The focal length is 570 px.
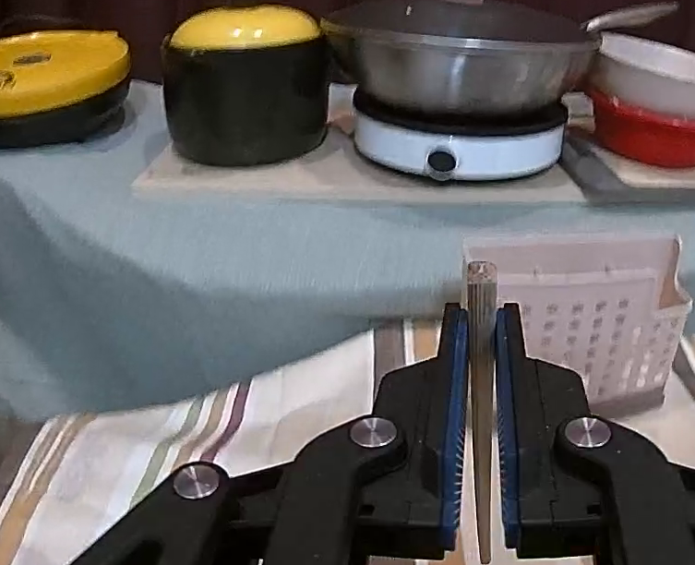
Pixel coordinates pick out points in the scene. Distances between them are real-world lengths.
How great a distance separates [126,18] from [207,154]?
487mm

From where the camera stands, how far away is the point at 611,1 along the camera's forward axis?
0.857 metres

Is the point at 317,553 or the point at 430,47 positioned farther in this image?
the point at 430,47

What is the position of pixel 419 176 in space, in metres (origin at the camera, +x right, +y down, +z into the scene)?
(0.080, -0.118, 0.626)

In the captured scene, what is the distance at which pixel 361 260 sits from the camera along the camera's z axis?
0.563m

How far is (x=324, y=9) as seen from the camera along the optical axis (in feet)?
3.081

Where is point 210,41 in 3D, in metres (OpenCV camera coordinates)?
(-0.161, -0.254, 0.575)

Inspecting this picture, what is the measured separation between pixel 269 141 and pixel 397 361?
11.50 inches

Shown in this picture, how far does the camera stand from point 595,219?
56.9cm

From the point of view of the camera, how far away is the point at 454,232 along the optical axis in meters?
0.569

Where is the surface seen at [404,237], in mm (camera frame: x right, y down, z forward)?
(58, -45, 572)

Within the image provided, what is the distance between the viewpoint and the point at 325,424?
484 mm

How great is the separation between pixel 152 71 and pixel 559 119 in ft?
2.473

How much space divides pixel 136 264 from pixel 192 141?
0.567ft

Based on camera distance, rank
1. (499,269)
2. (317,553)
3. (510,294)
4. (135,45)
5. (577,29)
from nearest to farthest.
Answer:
(317,553), (510,294), (499,269), (577,29), (135,45)

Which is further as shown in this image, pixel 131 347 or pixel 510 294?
pixel 131 347

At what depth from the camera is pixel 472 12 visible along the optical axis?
543 millimetres

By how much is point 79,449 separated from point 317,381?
231mm

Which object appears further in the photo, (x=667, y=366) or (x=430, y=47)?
(x=430, y=47)

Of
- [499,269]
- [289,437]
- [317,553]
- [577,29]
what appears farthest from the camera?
[577,29]

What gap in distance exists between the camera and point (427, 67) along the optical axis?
50.8 centimetres

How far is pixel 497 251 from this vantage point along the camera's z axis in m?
0.421

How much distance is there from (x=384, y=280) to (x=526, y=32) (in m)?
0.285
